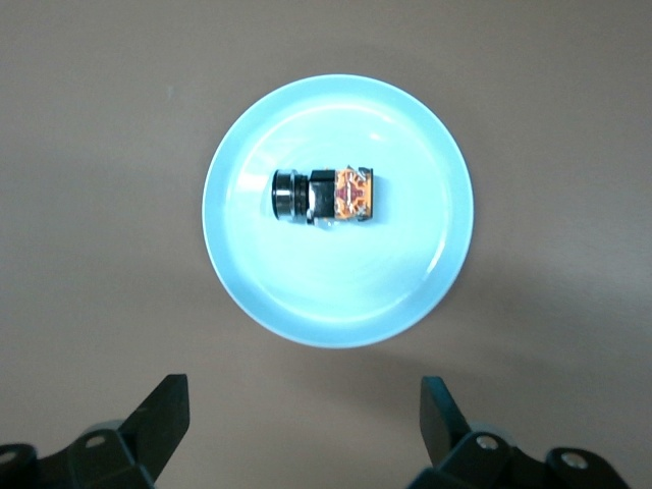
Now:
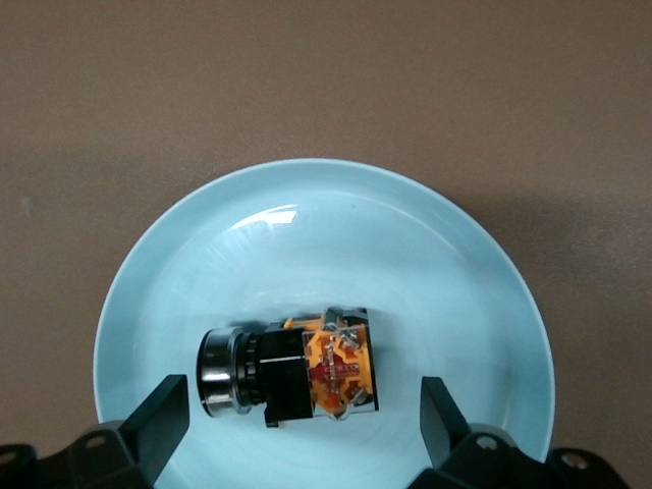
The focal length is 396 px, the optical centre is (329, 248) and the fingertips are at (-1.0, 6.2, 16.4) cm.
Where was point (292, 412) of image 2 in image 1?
[324, 213]
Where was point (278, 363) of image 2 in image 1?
[319, 185]
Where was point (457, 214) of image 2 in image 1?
[429, 116]
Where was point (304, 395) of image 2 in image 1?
[331, 205]
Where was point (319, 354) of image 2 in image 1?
[343, 181]
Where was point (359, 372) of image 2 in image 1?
[364, 195]
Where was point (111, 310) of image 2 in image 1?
[217, 160]
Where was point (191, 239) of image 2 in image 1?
[267, 121]
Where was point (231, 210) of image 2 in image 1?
[294, 104]
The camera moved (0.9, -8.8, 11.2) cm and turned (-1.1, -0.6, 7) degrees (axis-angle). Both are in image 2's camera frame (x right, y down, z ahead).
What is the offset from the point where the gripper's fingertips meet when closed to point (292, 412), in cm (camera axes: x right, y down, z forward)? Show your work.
Same point in image 1: (324, 213)
Lens distortion: small
With the camera's turn undone = (324, 213) rotated by (1.1, 0.6, -7) degrees = (323, 206)
Disparity in y = 206 - 412 = -206 px
Pixels from centre = 206 - 248 = -42 px
Depth = (focal length · move down - pixels from centre · move ahead) / disparity = (396 · (-8.8) - (-42) · 11.2) / (-206) = (-3484.8 - (-470.4)) / (-206) = -3014.4 / (-206) = 14.6 cm
Right of the camera = (x - centre x) · depth / focal length = (292 - 329) · 14.6 / 396 = -1.4 cm
Down from the camera = (y - centre y) · depth / focal length = (412 - 248) · 14.6 / 396 = 6.0 cm
From the fingertips = (right, down, depth) - fingertips = (-1.4, 6.0, 14.6) - (-1.0, 6.2, 16.4) = (-0.4, -0.2, -1.8) cm
If I closed now, would that point be between the fingertips? yes
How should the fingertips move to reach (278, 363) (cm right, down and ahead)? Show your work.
Same point in image 1: (319, 185)
Lens distortion: small
With the camera's turn undone = (319, 185) rotated by (1.1, 0.6, -7) degrees = (315, 179)
Disparity in y = 179 - 363 = -184 px
Pixels from centre = 179 - 248 = -69 px
Depth = (focal length · move down - pixels from centre · move ahead) / disparity = (396 · (-8.8) - (-69) · 11.2) / (-184) = (-3484.8 - (-772.8)) / (-184) = -2712 / (-184) = 14.7 cm
Right of the camera = (x - centre x) · depth / focal length = (278 - 329) · 14.7 / 396 = -1.9 cm
Down from the camera = (y - centre y) · depth / focal length = (363 - 248) · 14.7 / 396 = 4.3 cm
From the fingertips = (right, down, depth) - fingertips = (-1.9, 4.3, 14.7) - (-1.0, 6.2, 16.4) = (-0.9, -1.9, -1.7) cm
If I closed now, would that point be between the fingertips? no
